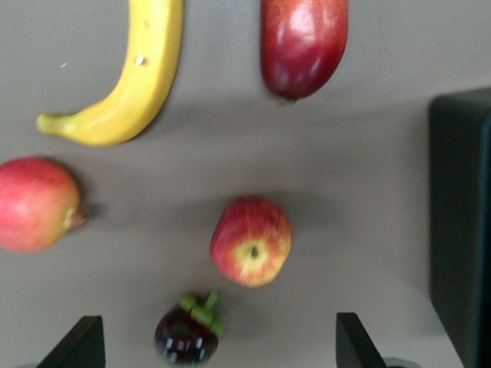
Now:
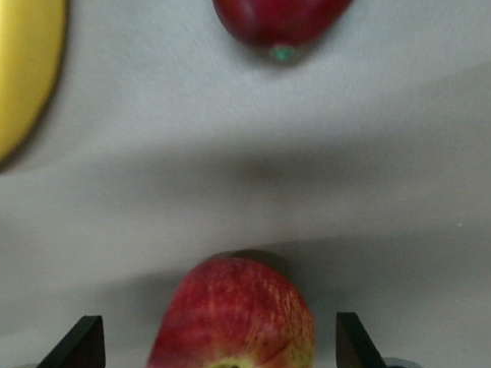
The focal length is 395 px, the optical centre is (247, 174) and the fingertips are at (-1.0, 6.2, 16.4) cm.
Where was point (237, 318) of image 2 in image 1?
[259, 224]
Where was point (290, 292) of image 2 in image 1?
[282, 215]
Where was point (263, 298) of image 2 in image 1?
[270, 217]
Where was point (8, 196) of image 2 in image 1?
[132, 154]
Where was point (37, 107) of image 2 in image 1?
[157, 110]
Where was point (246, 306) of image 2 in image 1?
[263, 219]
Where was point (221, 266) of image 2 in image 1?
[249, 201]
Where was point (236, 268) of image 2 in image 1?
[257, 202]
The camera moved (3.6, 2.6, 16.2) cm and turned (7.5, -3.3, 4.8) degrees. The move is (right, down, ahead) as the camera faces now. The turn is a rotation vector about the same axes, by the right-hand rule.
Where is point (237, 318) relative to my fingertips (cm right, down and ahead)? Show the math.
In image 1: (259, 224)
Lens distortion: small
With the camera's turn undone = (259, 224) rotated by (-7.5, 3.3, -4.8) degrees = (289, 276)
Parallax in x = 289 - 237 = 52 px
Pixels from centre = 289 - 247 = 42 px
Depth = (focal length * move right - pixels from centre * move ahead) / parallax = (395 * 3.6 - 42 * 16.2) / 52 = (1422 - 680.4) / 52 = 741.6 / 52 = 14.3 cm
Right of the camera = (x - centre x) * depth / focal length = (237 - 247) * 14.3 / 395 = -0.4 cm
Down from the camera = (y - centre y) * depth / focal length = (318 - 174) * 14.3 / 395 = 5.2 cm
Offset = (right, down, depth) - fingertips = (-0.4, 5.2, 14.3) - (-1.0, 6.2, 16.4) = (0.6, -1.0, -2.1) cm
Would closing now pinch that exact spot? maybe
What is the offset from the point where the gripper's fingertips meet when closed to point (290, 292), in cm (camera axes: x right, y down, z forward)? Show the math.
In image 1: (282, 215)
Lens distortion: small
With the camera's turn undone = (282, 215) rotated by (-7.5, 3.3, -4.8) degrees = (312, 265)
Parallax in y = 265 - 292 = -27 px
Pixels from centre = 265 - 174 = 91 px
Depth = (focal length * move down - pixels from centre * move ahead) / parallax = (395 * 2.6 - 91 * 16.2) / (-27) = (1027 - 1474.2) / (-27) = -447.2 / (-27) = 16.6 cm
Right of the camera = (x - centre x) * depth / focal length = (290 - 247) * 16.6 / 395 = 1.8 cm
Down from the camera = (y - centre y) * depth / focal length = (292 - 174) * 16.6 / 395 = 5.0 cm
Offset = (right, down, depth) - fingertips = (1.8, 5.0, 16.6) - (-1.0, 6.2, 16.4) = (2.8, -1.2, 0.2) cm
Would closing now pinch that exact spot? maybe
